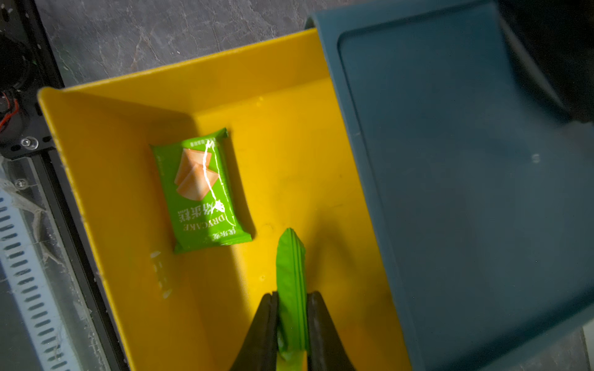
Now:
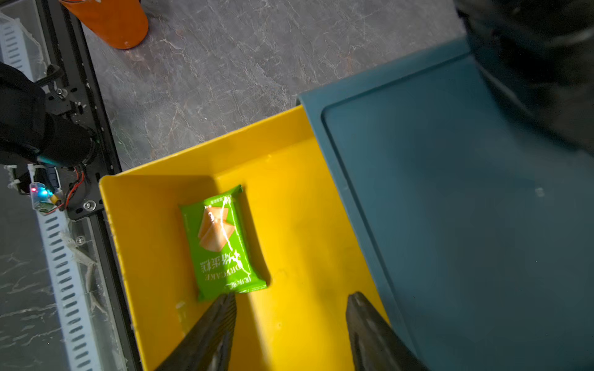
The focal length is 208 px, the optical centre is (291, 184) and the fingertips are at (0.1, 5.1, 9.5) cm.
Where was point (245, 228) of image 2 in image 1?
[230, 177]
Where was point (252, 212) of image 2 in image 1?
[238, 161]
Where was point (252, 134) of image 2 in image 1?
[246, 60]
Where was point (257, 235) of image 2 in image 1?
[243, 186]
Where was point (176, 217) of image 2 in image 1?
[147, 158]
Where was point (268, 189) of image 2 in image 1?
[256, 137]
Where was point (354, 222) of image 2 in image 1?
[362, 172]
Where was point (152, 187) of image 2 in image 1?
[114, 114]
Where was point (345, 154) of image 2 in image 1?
[360, 96]
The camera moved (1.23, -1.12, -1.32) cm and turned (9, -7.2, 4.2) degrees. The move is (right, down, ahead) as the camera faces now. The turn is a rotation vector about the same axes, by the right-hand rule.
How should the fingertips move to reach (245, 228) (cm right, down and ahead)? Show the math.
Same point in image 1: (230, 177)
Lens distortion: small, but non-square pixels can throw off triangulation
Estimated depth ≈ 16.9 cm
Right of the camera ≈ -3.7 cm
Down from the camera ≈ 3.3 cm
Offset = (right, down, depth) - fingertips = (-3.7, 3.3, 16.9) - (0.1, 5.1, 9.5) = (-3.8, -1.8, 7.4) cm
Is that point where the fingertips would close? no
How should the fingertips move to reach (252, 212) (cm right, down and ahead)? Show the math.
Same point in image 1: (238, 161)
Lens distortion: small, but non-square pixels can throw off triangulation
Estimated depth ≈ 17.1 cm
Right of the camera ≈ -3.2 cm
Down from the camera ≈ 2.1 cm
Offset = (right, down, depth) - fingertips = (-3.2, 2.1, 17.1) - (0.1, 5.1, 9.5) = (-3.3, -3.0, 7.6) cm
Is that point where the fingertips would close? no
